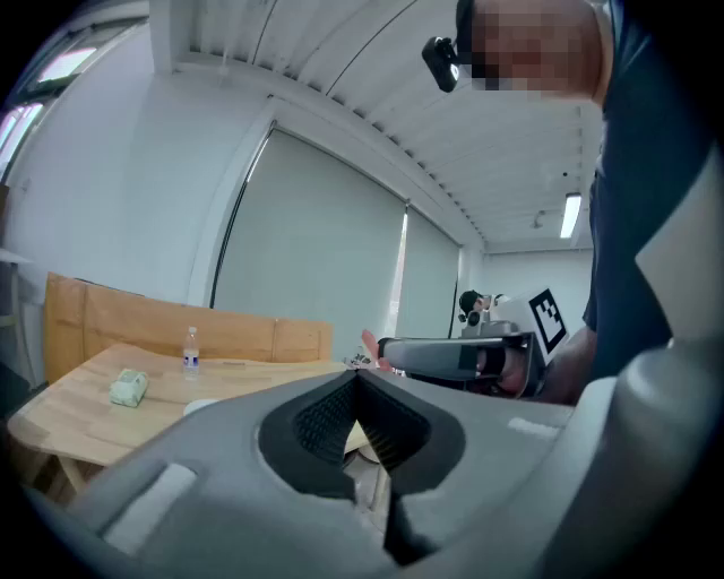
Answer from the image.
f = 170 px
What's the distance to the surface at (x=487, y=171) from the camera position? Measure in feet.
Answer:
5.4 feet.
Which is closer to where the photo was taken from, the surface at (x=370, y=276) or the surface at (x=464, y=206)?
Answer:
The surface at (x=370, y=276).
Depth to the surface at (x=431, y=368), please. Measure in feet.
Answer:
0.4 feet.
